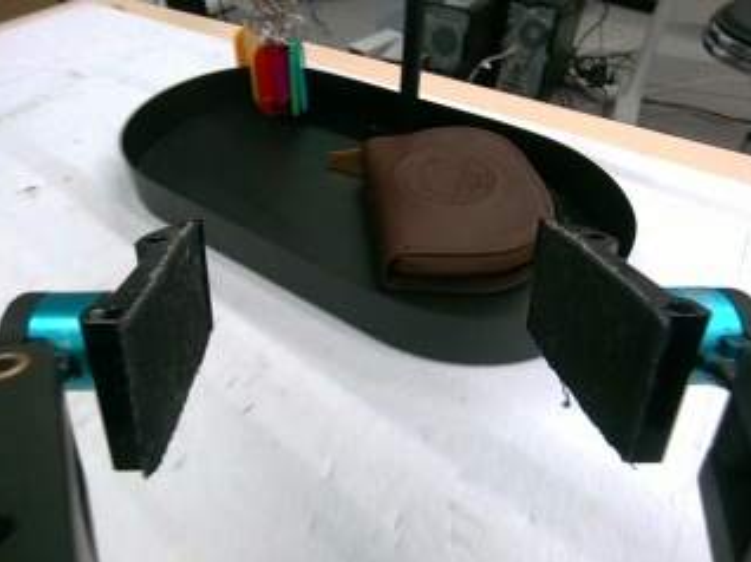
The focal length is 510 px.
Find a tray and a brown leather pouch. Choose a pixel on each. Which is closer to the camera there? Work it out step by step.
Tray: at (225, 161), depth ~ 32.9 cm
Brown leather pouch: at (459, 194), depth ~ 24.4 cm
Compare the depths: 24.4 < 32.9
Closer to the camera: brown leather pouch
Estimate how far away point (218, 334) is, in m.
0.230
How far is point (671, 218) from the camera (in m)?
0.275
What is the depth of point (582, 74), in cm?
168.6
